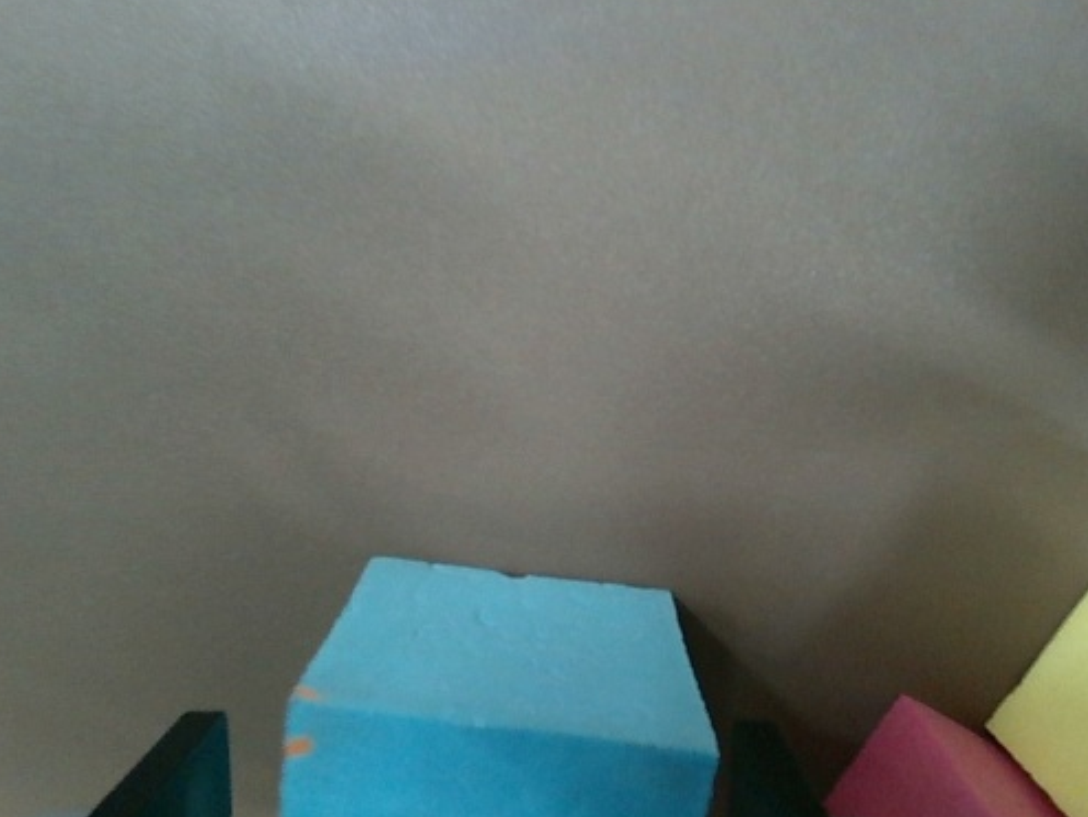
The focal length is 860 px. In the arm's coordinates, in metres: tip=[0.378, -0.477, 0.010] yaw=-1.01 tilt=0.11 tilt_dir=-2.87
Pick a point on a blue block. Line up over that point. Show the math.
Blue block: pixel (485, 782)
Where the gripper would land: (481, 761)
Error right in the picture ≈ 0.004 m
Error up in the picture ≈ 0.021 m, ignoring height (the point only appears below the landing spot because of the viewpoint)
Picture right, in the arm's axes = (cos(yaw), sin(yaw)) = (cos(-1.01), sin(-1.01)) = (0.532, -0.847)
Picture up, in the arm's axes = (-sin(yaw), cos(yaw)) = (0.847, 0.532)
Move = error right × picture right + error up × picture up = 0.004 × (0.532, -0.847) + 0.021 × (0.847, 0.532) = (0.020, 0.008) m
New position = tip + move = (0.378, -0.477) + (0.020, 0.008) = (0.398, -0.469) m
Length of the move = √(0.020² + 0.008²) = 0.022 m
Already lined up (within 0.02 m)? 0.022 ≥ 0.02, so no
